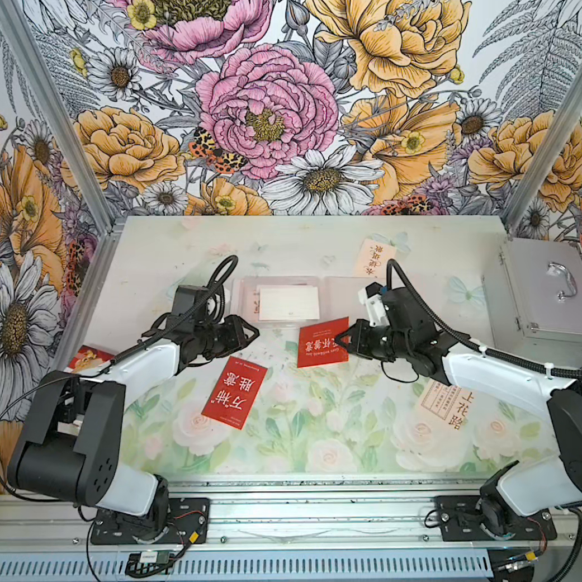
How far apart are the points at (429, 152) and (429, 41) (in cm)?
28.4
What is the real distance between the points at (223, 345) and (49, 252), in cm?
50.6
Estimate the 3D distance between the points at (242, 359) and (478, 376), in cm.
52.5
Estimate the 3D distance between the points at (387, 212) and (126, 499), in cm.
98.1
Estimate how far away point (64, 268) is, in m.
1.055
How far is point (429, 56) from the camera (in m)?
0.921
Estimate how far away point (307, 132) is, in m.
1.058
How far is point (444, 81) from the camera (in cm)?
96.4
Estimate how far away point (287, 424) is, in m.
0.867
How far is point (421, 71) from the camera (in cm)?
94.9
